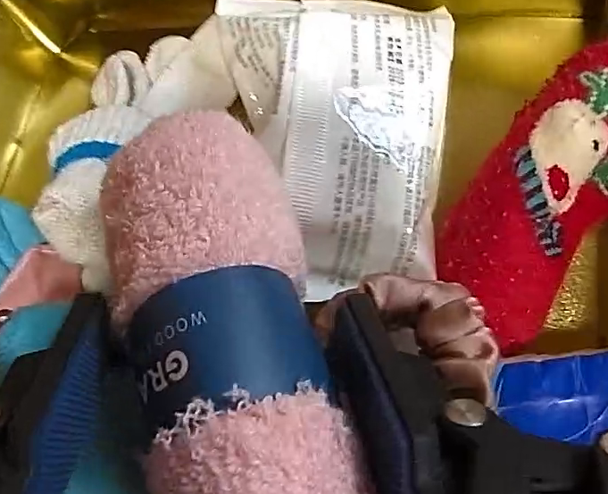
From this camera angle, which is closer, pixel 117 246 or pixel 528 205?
pixel 117 246

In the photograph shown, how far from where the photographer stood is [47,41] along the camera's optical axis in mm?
239

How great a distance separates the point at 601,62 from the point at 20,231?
208 millimetres

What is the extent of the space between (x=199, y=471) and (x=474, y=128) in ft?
0.49

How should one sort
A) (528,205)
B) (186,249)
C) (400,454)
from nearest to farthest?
(400,454) → (186,249) → (528,205)

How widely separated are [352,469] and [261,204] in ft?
0.18

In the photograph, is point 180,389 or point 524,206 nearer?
point 180,389

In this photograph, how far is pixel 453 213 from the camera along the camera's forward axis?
0.497ft

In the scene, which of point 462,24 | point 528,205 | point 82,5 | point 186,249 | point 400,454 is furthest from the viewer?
point 82,5

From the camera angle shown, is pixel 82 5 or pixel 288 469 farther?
pixel 82 5

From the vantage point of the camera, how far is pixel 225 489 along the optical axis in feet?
0.27

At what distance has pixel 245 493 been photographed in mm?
82

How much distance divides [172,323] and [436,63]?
12.1 centimetres

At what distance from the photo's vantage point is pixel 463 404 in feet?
0.28

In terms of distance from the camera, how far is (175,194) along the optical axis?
109mm

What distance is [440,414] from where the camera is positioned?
0.08 metres

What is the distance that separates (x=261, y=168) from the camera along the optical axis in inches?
4.64

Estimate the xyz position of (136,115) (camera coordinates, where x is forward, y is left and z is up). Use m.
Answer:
(0.167, 0.054, 0.042)

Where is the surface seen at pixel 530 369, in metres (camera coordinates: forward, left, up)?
(0.133, -0.060, -0.033)

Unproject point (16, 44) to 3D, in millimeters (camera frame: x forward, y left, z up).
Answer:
(224, 138, 95)

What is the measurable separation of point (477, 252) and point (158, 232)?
0.280 ft

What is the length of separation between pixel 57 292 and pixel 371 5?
151 millimetres

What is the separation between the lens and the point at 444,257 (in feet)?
0.49
